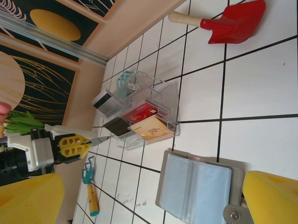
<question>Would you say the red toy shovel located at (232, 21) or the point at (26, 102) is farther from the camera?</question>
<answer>The point at (26, 102), by depth.</answer>
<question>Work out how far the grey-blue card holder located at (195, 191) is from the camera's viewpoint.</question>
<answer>Estimated at 11 in.</answer>
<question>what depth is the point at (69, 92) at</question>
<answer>About 32 in.</answer>
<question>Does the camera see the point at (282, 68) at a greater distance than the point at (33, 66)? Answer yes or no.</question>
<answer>No.</answer>
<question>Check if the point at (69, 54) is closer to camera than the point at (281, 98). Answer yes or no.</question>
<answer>No.</answer>
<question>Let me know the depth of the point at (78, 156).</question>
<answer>Its depth is about 14 in.</answer>
